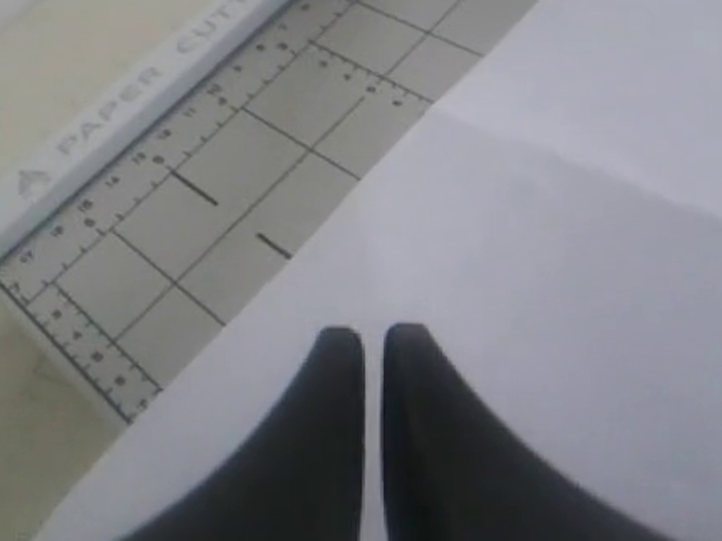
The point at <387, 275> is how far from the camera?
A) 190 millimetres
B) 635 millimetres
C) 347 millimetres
A

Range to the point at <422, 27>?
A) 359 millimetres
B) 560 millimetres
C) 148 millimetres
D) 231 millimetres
D

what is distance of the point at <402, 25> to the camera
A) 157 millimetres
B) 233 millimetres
B

